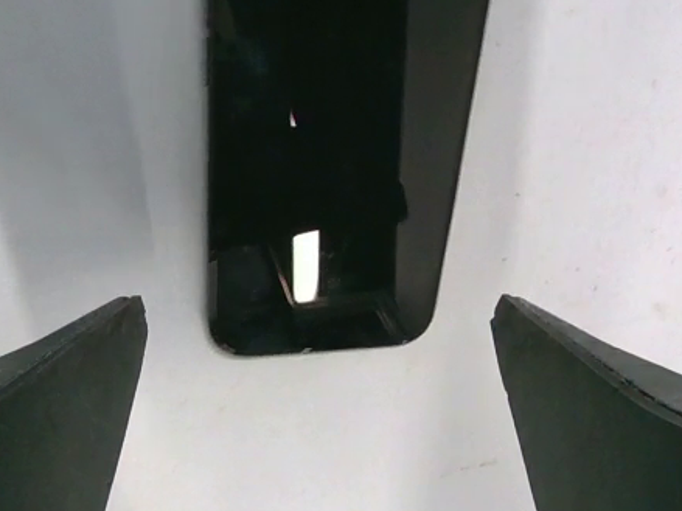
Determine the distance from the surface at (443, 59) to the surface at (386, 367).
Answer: 10.0 centimeters
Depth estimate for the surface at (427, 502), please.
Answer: 23.6 centimeters
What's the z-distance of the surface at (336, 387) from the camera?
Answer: 20.1 centimeters
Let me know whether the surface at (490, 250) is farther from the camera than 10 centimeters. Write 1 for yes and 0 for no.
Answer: 1
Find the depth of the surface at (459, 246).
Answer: 19.1 centimeters
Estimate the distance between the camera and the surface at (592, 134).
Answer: 18.9 centimeters
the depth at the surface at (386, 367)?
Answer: 20.3 centimeters
